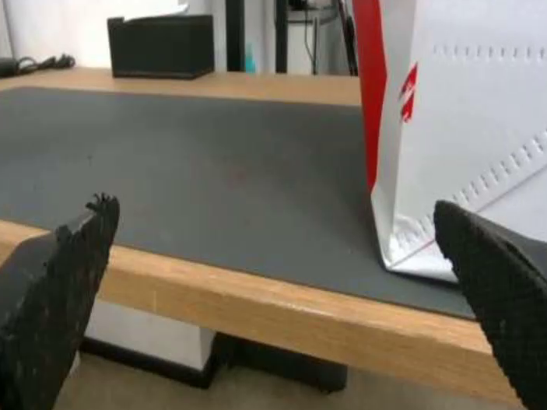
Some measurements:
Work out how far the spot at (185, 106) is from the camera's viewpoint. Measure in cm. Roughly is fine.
60

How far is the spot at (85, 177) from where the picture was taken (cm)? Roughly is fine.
38

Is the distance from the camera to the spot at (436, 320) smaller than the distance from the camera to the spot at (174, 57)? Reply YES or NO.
YES

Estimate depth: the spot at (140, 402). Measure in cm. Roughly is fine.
117

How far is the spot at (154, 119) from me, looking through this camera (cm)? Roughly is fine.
54

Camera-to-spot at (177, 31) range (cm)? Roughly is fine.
77

